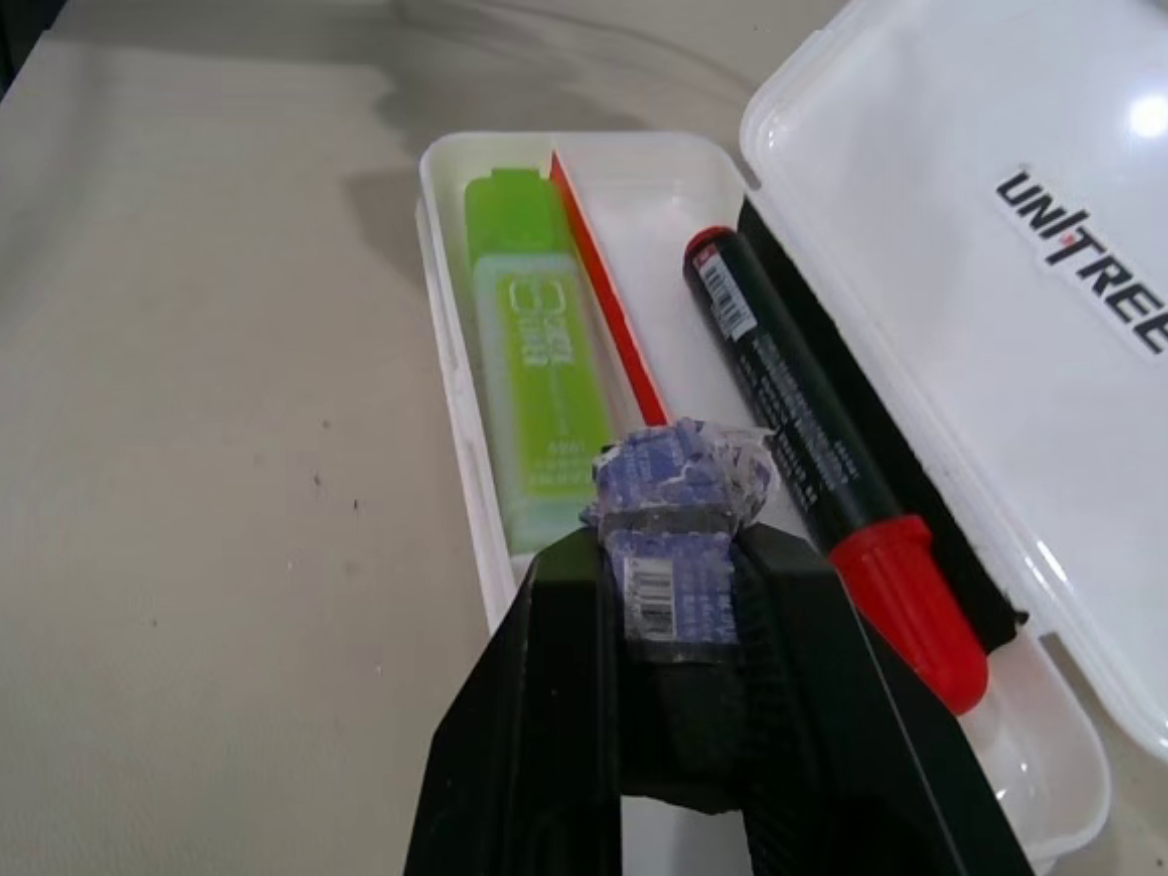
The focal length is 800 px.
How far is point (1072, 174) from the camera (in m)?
0.161
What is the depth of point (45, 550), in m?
0.148
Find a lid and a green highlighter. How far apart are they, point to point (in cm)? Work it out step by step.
Lid: pixel (1007, 196), depth ≈ 17.0 cm
Green highlighter: pixel (548, 413), depth ≈ 15.6 cm
Offset across the image ≈ 10.9 cm
Depth offset = 17.0 − 15.6 = 1.4 cm
Straight-line distance = √(offset across the image² + depth offset²) = √(10.9² + 1.4²) = 11.0 cm
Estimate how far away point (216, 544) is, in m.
0.153
